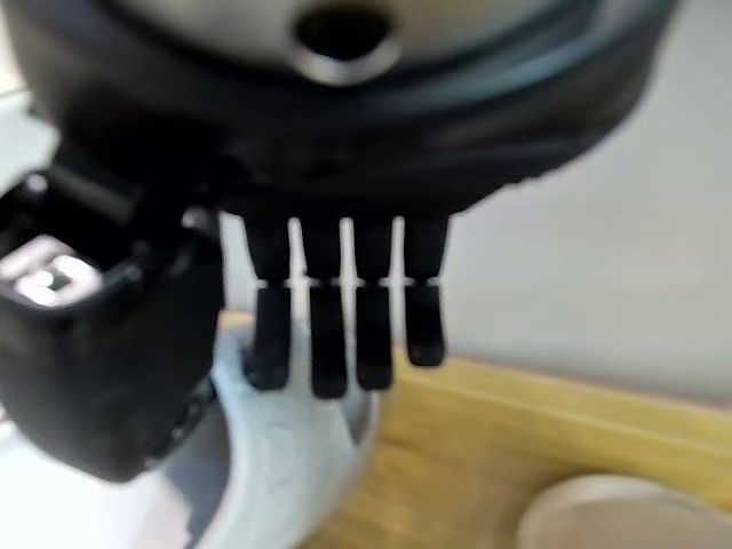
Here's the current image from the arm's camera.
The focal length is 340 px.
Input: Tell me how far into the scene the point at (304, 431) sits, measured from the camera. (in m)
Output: 0.109 m
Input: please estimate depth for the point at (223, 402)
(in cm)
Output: 9.5 cm
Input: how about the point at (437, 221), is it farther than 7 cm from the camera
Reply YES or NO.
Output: YES
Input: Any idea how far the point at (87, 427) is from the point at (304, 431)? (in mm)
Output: 58 mm
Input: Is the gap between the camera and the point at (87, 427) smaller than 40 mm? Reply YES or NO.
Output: NO
